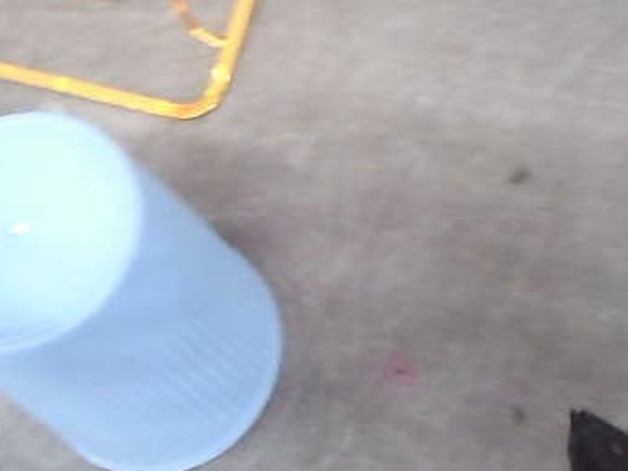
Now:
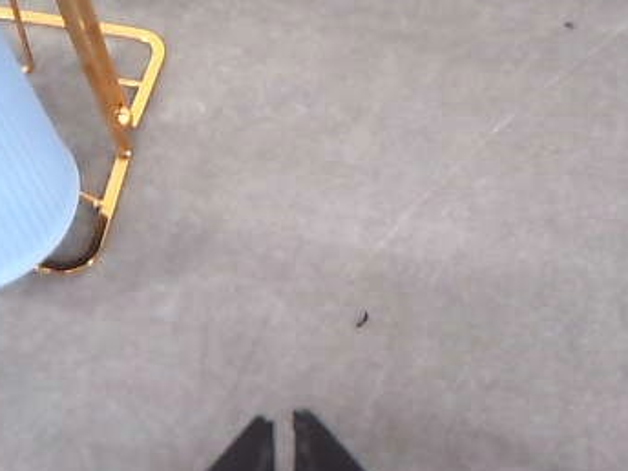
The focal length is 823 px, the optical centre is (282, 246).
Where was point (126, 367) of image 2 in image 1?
[252, 219]
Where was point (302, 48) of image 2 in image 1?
out of view
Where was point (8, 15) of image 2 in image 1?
out of view
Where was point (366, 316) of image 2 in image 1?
[524, 172]
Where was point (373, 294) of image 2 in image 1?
[534, 147]
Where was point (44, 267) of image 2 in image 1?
[166, 108]
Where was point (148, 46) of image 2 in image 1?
out of view
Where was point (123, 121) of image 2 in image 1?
out of view
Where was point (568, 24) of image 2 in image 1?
out of view
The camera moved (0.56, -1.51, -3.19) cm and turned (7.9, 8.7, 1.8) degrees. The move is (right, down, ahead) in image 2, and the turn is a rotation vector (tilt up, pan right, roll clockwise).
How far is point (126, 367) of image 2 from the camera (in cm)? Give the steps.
Match in image 1: (252, 219)
Lens distortion: small
Corrected for the turn = (252, 219) rotated by (-7.9, -8.7, -1.8) degrees = (125, 337)
Shift in y = 337 - 367 = -30 px
Pixels from centre = 337 - 246 = 91 px
Depth = (focal length * move down - pixels from centre * move ahead) / shift = (823 * (-1.51) - 91 * (-3.19)) / (-30) = (-1242.73 - (-290.29)) / (-30) = -952.44 / (-30) = 31.7 cm
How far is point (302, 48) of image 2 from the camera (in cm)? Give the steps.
Match in image 1: out of view, so can't triangulate
Estimated depth ~ 38.7 cm
